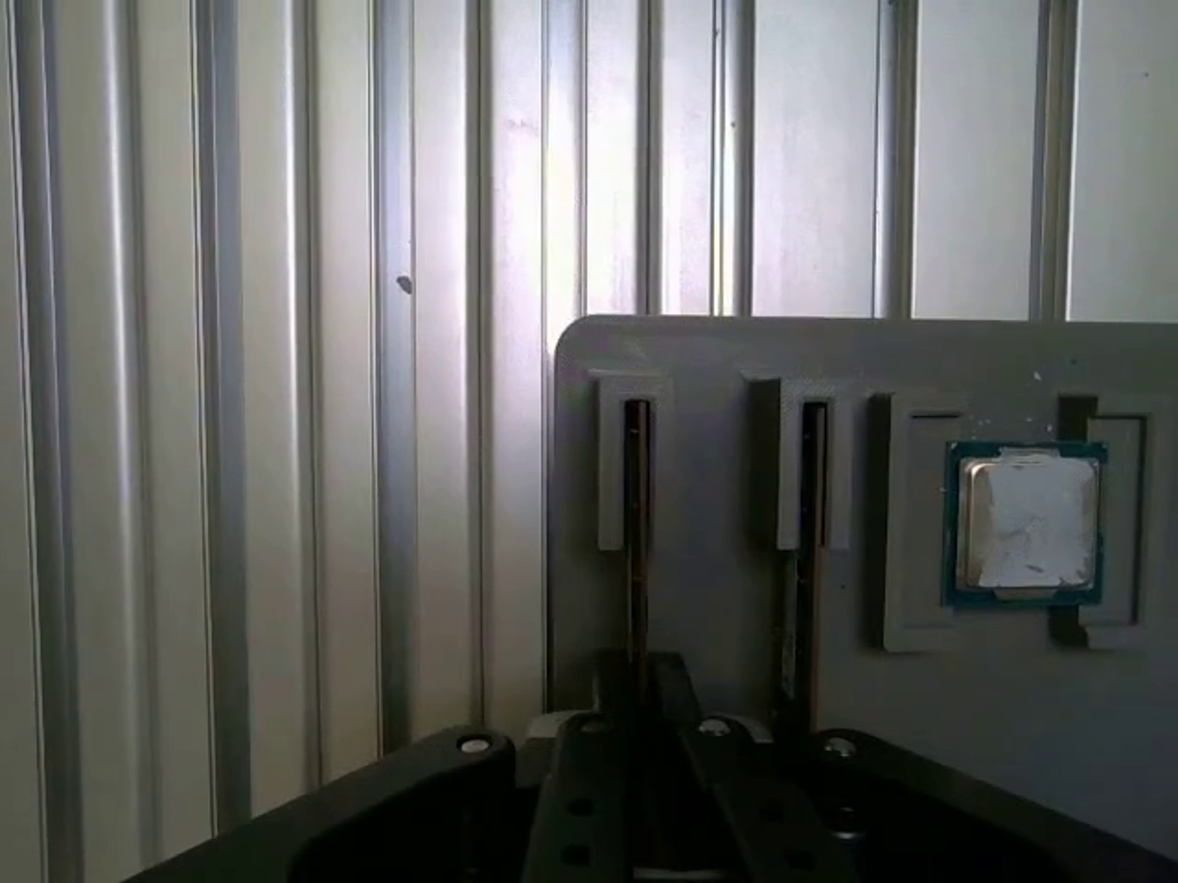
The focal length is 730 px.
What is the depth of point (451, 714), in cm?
17.6
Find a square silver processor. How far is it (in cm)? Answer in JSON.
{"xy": [1027, 501], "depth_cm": 15.8}
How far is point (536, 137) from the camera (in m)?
0.170
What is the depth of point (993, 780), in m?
0.174
